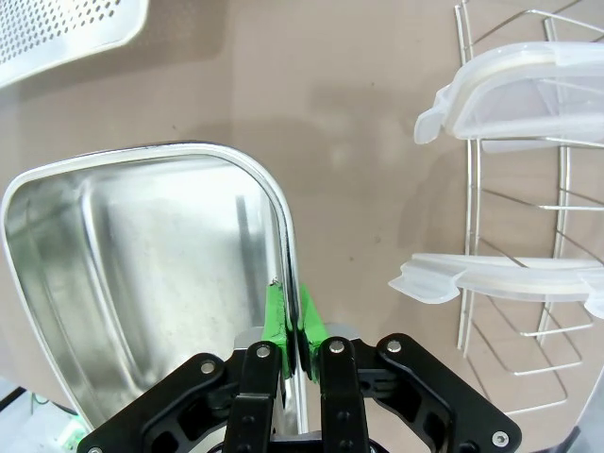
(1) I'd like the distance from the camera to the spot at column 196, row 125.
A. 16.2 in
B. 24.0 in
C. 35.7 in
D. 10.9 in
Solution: D
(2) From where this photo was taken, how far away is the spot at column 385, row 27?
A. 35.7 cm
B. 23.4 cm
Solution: B
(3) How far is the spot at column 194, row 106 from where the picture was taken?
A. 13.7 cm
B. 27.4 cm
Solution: B
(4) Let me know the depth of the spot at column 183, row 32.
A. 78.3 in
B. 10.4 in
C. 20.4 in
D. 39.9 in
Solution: B
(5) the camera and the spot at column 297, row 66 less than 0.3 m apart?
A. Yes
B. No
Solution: A
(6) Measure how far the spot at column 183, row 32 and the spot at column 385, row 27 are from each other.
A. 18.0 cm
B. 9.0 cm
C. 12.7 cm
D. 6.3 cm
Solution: A
